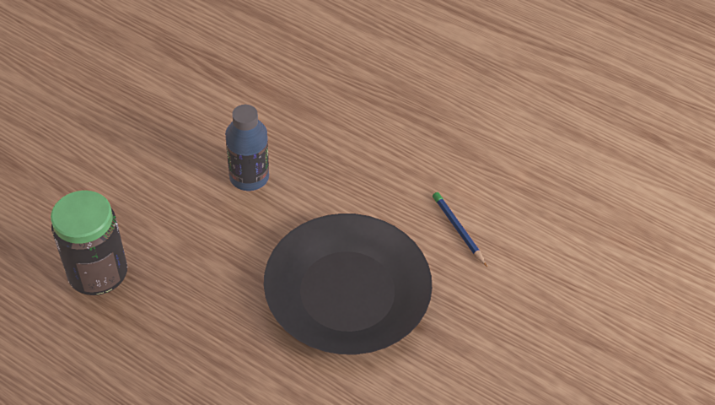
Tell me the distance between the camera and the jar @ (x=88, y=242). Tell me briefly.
That's 1.10 m.

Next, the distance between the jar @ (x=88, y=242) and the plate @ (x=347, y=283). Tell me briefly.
Approximately 0.30 m.

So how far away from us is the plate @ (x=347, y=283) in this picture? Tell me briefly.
The camera is 1.20 m from the plate @ (x=347, y=283).

